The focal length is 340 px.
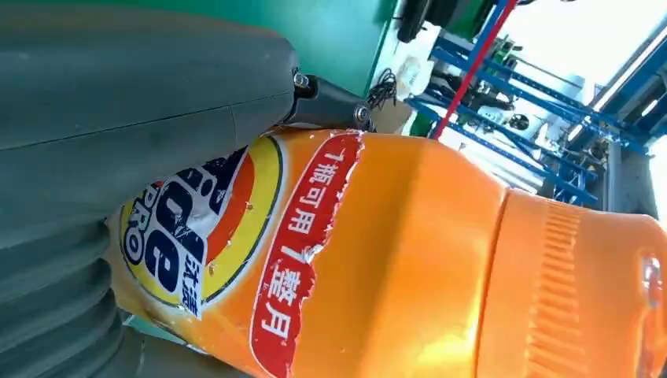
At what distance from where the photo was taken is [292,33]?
0.517 m

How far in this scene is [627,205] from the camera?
3139 millimetres
